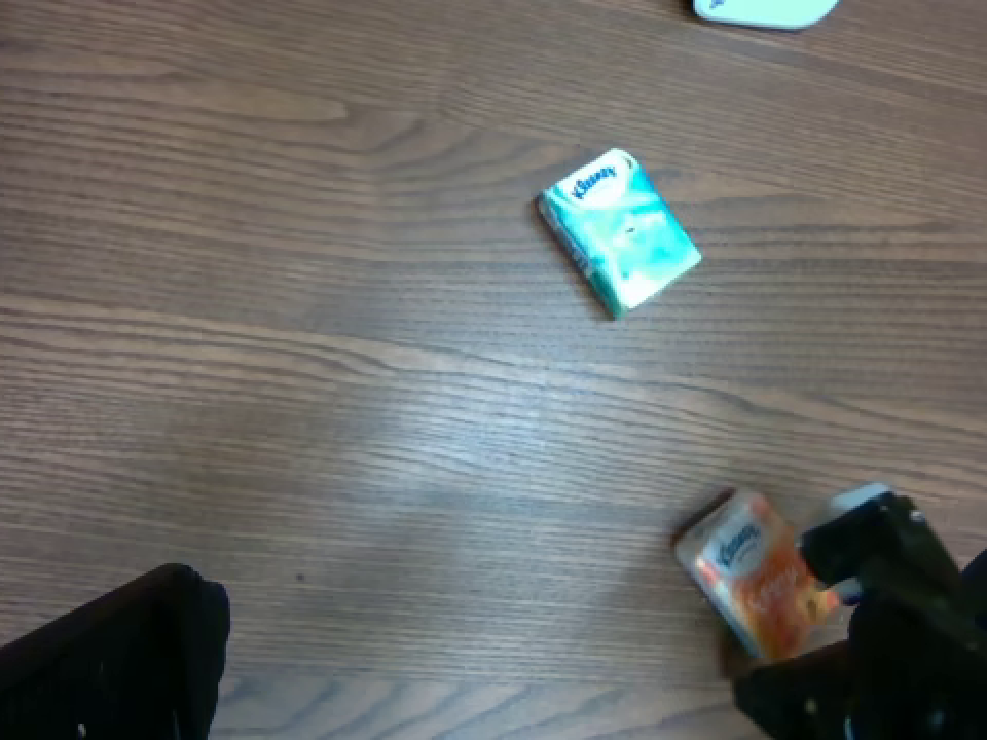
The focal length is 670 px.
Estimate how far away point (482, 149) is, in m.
0.357
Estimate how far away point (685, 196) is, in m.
0.380
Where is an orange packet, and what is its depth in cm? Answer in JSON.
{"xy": [757, 586], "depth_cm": 32.8}
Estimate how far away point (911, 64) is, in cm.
42.9
